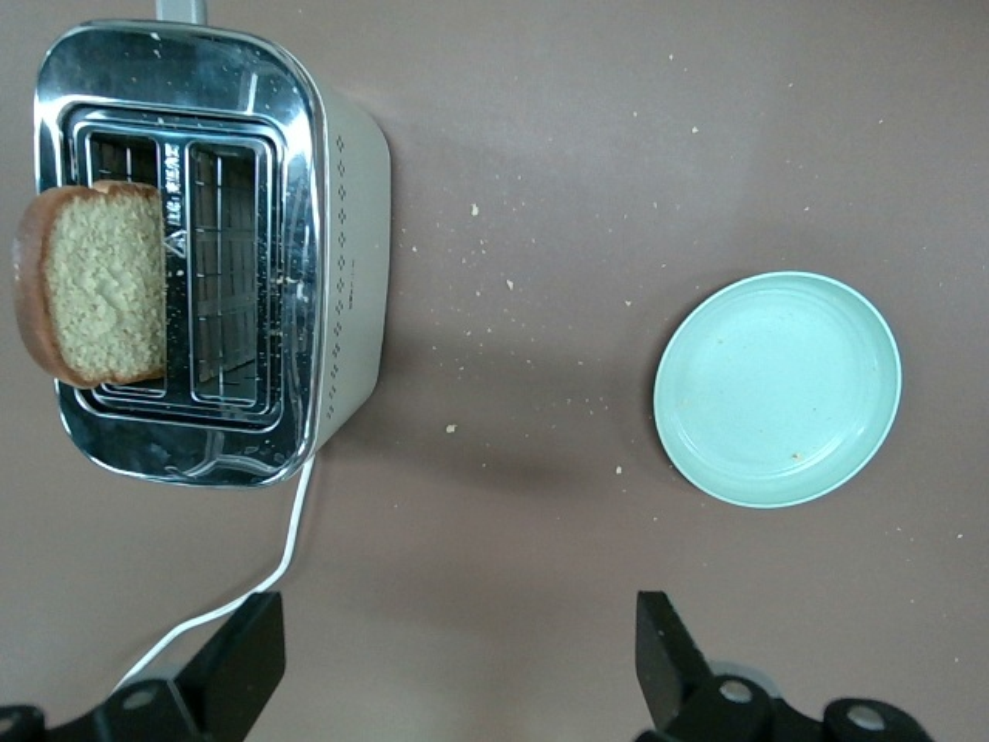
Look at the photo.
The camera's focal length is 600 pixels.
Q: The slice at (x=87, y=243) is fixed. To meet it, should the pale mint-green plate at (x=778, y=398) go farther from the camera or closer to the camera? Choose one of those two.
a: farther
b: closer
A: b
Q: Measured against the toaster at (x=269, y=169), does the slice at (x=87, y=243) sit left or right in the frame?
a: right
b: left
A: b
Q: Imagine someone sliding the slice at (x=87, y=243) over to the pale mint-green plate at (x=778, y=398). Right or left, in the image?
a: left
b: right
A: b
